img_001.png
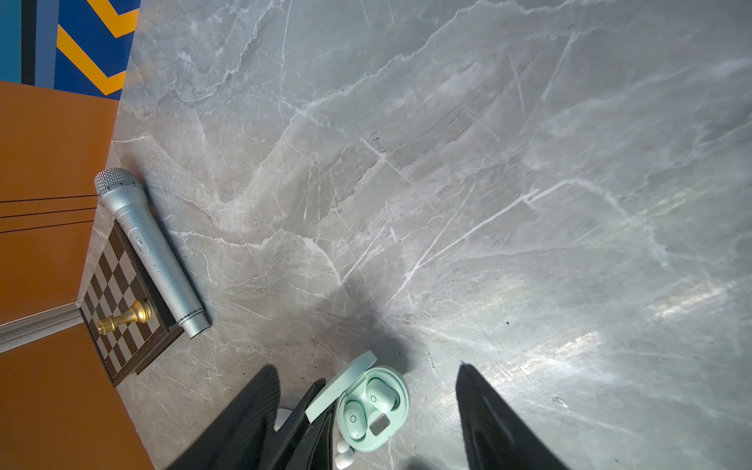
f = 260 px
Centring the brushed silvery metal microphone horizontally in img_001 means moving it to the right.
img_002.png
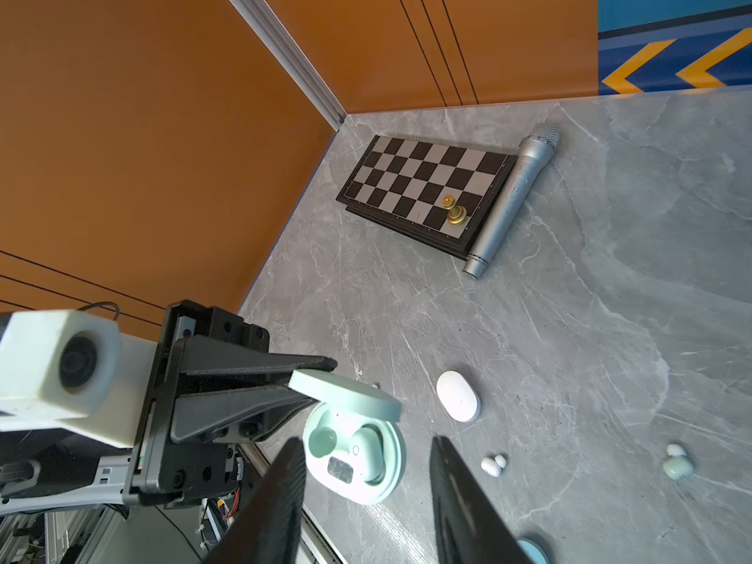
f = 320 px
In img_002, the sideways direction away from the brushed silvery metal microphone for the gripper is left.
